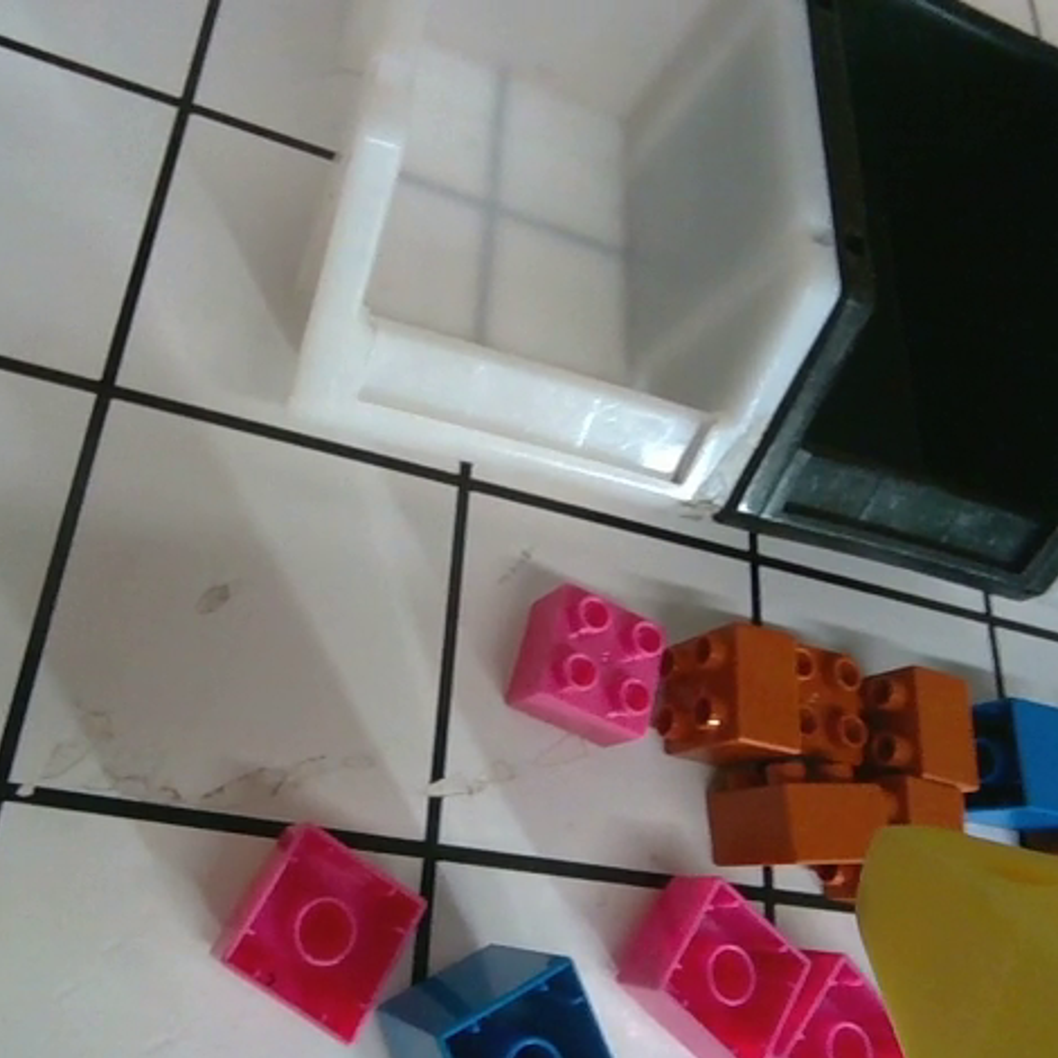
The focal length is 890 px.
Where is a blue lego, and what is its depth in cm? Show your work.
Pixel: (1047, 759)
Opposite edges: (1045, 705), (1045, 827)
Span in the image = 827 - 705 = 122 px
Actual span ~ 3.4 cm
Distance = focal length * actual span / span in the image = 890 * 3.4 / 122 = 24.8 cm
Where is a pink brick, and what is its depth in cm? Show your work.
Pixel: (707, 966)
Opposite edges: (667, 1030), (766, 922)
Span in the image = sqrt((766 - 667)**2 + (1030 - 922)**2) = 147 px
Actual span ~ 3.5 cm
Distance = focal length * actual span / span in the image = 890 * 3.5 / 147 = 21.2 cm
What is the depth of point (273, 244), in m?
0.259
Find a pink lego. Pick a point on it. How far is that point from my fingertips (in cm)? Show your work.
Where the fingertips would meet: pixel (418, 869), depth ~ 9.4 cm
Pink lego: pixel (323, 924), depth ~ 18.3 cm
Ahead = object depth - fingertip depth = 18.3 - 9.4 = 8.9 cm
Right of the fingertips ~ -1.8 cm
Down from the fingertips ~ 4.4 cm
Straight-line distance = sqrt(ahead**2 + right**2 + down**2) = sqrt(8.9**2 + (-1.8)**2 + 4.4**2) = 10.1 cm
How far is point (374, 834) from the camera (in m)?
0.213
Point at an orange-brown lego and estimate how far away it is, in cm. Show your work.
Pixel: (728, 692)
Opposite edges: (723, 627), (729, 762)
Span in the image = sqrt((729 - 723)**2 + (762 - 627)**2) = 135 px
Actual span ~ 3.5 cm
Distance = focal length * actual span / span in the image = 890 * 3.5 / 135 = 23.1 cm
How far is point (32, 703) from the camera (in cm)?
19.7
